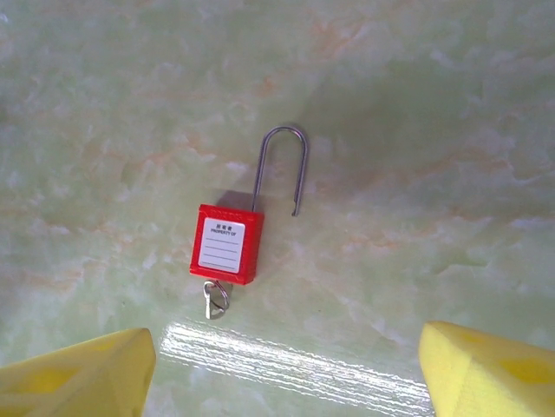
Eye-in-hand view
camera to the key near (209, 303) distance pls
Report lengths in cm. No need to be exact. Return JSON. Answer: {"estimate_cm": 23}
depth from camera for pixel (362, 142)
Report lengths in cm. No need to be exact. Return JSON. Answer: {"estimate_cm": 21}
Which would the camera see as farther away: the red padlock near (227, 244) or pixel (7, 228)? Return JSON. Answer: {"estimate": "pixel (7, 228)"}
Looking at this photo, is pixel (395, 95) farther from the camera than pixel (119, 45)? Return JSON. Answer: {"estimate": false}
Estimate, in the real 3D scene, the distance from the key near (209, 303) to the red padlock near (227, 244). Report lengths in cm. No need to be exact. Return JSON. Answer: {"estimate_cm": 5}
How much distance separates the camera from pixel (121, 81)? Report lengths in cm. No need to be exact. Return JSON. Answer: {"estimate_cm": 25}
